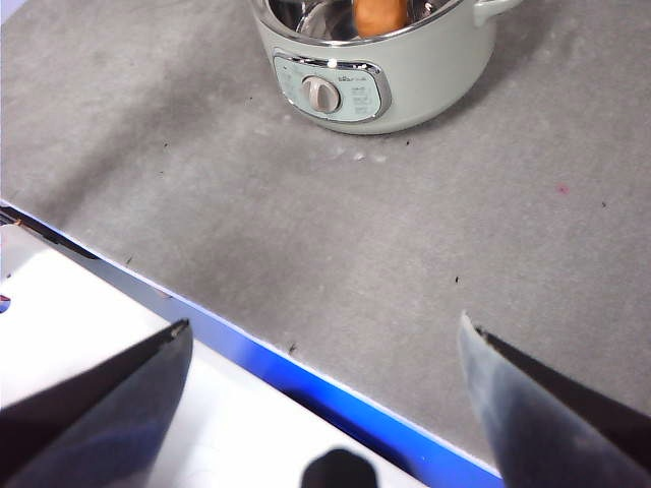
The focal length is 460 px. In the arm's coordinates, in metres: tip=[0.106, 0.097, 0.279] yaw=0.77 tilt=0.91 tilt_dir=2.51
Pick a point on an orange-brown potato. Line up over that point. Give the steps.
Orange-brown potato: pixel (380, 15)
Going straight down, the gripper lands at: (399, 441)
Gap right in the image ≈ 0.012 m, after correcting for the viewing angle (in raw pixels, the point is left of the landing spot)
Gap up in the image ≈ 0.389 m
Image right, in the arm's axes = (cos(yaw), sin(yaw)) = (cos(0.77), sin(0.77)) = (0.718, 0.696)
Image up, in the arm's axes = (-sin(yaw), cos(yaw)) = (-0.696, 0.718)
Move = gap right * image right + gap up * image up = 0.012 * (0.718, 0.696) + 0.389 * (-0.696, 0.718) = (-0.262, 0.288) m
New position = tip + move = (0.106, 0.097) + (-0.262, 0.288) = (-0.156, 0.385) m
Length of the move = sqrt((-0.262)^2 + 0.288^2) = 0.389 m
Lined up before moving (within 0.02 m)? 0.389 >= 0.02, so no
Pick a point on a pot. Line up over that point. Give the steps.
Pot: pixel (407, 81)
Going straight down, the gripper lands at: (399, 441)
Gap right in the image ≈ 0.032 m
Gap up in the image ≈ 0.293 m
Image right, in the arm's axes = (cos(yaw), sin(yaw)) = (cos(0.77), sin(0.77)) = (0.718, 0.696)
Image up, in the arm's axes = (-sin(yaw), cos(yaw)) = (-0.696, 0.718)
Move = gap right * image right + gap up * image up = 0.032 * (0.718, 0.696) + 0.293 * (-0.696, 0.718) = (-0.181, 0.233) m
New position = tip + move = (0.106, 0.097) + (-0.181, 0.233) = (-0.075, 0.330) m
Length of the move = sqrt((-0.181)^2 + 0.233^2) = 0.295 m
Lined up before moving (within 0.02 m)? 0.295 >= 0.02, so no
